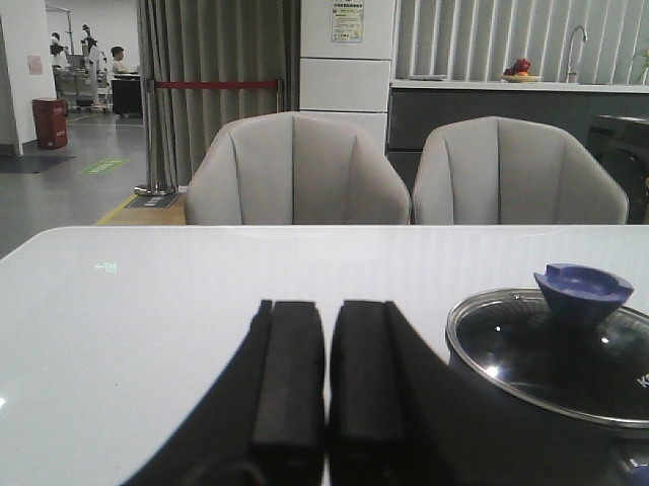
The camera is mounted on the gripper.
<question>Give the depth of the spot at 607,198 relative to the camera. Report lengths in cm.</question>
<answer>112.8 cm</answer>
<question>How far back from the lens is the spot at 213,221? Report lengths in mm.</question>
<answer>1068 mm</answer>
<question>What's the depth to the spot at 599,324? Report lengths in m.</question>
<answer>0.328 m</answer>
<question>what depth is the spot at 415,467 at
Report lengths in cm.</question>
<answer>7.1 cm</answer>
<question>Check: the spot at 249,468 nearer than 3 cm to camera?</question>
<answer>no</answer>
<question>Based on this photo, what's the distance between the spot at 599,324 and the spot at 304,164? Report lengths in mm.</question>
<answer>913 mm</answer>
